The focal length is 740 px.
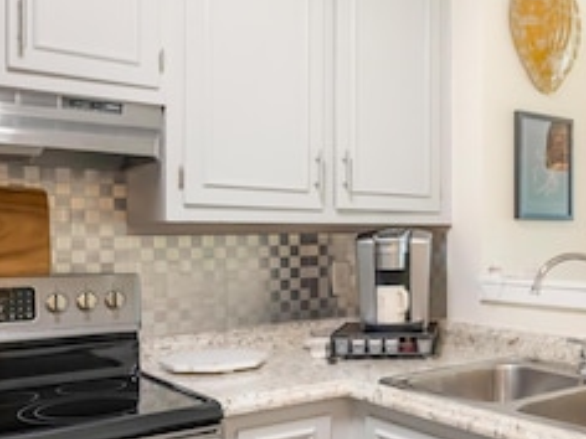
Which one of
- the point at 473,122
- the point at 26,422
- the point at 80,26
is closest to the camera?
the point at 26,422

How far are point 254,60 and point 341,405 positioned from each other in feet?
3.21

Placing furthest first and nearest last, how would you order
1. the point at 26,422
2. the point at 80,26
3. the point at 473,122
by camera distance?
the point at 473,122 > the point at 80,26 > the point at 26,422

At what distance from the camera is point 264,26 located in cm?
215

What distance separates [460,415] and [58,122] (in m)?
1.13

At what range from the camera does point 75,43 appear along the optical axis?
191cm

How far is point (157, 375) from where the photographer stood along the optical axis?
204cm

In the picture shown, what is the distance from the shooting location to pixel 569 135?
2580 mm

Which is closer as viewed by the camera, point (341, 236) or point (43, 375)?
point (43, 375)

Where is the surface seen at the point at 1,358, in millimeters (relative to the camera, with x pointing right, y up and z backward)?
(-670, -334, -1952)

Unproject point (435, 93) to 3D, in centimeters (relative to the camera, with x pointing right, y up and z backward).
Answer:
(49, 43, -247)

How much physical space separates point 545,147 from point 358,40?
2.51 feet

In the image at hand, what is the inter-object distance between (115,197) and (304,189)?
0.53 metres

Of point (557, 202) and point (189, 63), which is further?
point (557, 202)

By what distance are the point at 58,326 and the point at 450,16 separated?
155 cm

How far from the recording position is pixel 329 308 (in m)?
2.59

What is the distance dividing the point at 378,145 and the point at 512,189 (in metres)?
0.50

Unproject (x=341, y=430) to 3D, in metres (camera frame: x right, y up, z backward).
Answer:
(0.13, -0.55, -1.92)

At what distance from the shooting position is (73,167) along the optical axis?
2.19 meters

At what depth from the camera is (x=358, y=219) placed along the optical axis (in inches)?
90.5

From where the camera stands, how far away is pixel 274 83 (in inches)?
85.3

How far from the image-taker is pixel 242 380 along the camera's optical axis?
1.93m

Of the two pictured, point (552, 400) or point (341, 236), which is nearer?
point (552, 400)
